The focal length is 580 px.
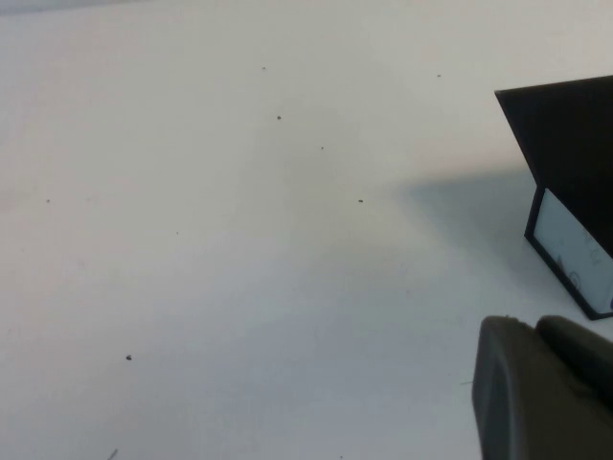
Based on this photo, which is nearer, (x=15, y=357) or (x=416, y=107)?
(x=15, y=357)

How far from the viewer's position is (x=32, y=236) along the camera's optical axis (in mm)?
322

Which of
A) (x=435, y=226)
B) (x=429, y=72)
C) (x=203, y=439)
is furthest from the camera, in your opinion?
(x=429, y=72)

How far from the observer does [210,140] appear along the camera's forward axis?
38.7 centimetres

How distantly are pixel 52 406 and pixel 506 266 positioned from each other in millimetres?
221

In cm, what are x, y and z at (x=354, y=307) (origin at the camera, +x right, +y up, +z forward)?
(2.5, -3.1, 27.9)

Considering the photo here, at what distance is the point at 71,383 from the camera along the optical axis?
25.2 cm

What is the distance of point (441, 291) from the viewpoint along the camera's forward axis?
0.933ft

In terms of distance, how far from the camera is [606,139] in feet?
0.926

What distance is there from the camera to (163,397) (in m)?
0.245

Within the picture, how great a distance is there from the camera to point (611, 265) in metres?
0.249

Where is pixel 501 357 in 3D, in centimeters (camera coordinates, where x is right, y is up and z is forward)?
(3.1, -1.8, 9.1)

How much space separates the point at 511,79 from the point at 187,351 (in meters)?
0.317

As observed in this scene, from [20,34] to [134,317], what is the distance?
374mm

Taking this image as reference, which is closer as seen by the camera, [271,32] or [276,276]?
[276,276]

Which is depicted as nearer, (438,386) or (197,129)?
(438,386)

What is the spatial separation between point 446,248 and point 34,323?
0.681ft

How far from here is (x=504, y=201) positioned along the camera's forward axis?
33.4cm

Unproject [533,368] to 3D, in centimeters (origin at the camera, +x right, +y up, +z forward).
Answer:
(3.4, -1.9, 8.7)

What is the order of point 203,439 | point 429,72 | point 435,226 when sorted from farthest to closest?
1. point 429,72
2. point 435,226
3. point 203,439

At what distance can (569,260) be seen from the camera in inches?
10.96

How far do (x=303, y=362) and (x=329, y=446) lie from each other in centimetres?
4.0
